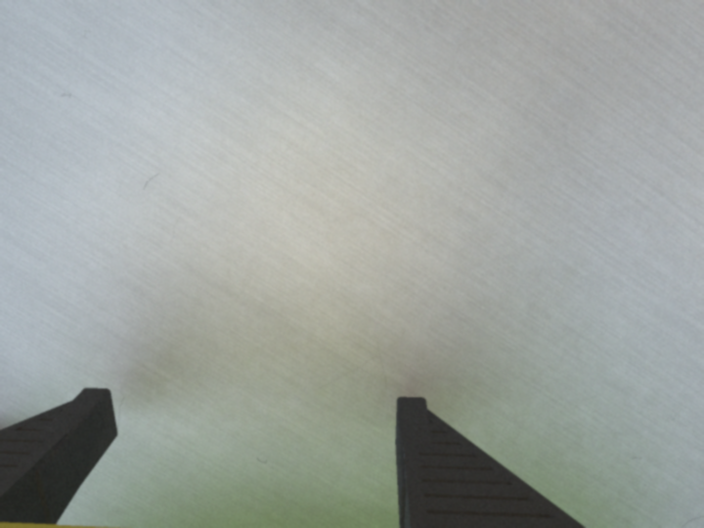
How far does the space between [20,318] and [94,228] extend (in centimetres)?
3.4

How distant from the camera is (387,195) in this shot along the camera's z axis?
0.115 meters

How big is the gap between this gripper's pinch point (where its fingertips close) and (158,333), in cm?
3.1

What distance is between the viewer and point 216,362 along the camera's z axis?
0.133 m

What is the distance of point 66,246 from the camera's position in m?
0.126

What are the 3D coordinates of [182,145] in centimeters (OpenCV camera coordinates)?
(-3.7, -2.6, 11.6)

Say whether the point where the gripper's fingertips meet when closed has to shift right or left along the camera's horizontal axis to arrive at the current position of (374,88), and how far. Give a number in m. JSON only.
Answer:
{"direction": "right", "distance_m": 0.029}

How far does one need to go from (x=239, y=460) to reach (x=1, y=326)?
70 millimetres

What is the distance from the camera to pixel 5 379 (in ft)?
0.463

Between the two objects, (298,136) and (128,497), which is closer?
(298,136)

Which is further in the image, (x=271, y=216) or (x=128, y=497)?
(x=128, y=497)

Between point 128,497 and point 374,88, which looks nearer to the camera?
point 374,88

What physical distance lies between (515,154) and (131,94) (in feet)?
0.270

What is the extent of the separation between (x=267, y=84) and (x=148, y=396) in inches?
3.36

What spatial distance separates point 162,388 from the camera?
0.137 m

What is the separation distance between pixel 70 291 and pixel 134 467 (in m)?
0.053

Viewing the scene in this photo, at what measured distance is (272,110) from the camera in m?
0.112

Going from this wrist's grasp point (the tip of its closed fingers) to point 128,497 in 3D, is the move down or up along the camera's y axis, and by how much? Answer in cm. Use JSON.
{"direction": "down", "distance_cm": 2.9}

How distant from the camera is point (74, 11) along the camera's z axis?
4.28 inches

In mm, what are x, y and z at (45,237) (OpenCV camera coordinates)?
(-73, -6, 126)

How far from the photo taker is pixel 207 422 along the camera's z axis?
0.140 m

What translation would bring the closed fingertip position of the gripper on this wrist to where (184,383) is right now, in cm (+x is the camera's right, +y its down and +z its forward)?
(-1.9, -0.7, 0.5)

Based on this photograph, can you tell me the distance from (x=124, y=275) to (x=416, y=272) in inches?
2.75

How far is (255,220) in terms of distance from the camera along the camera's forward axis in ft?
0.393

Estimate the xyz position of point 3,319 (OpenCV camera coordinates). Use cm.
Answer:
(-8.9, 1.4, 13.5)
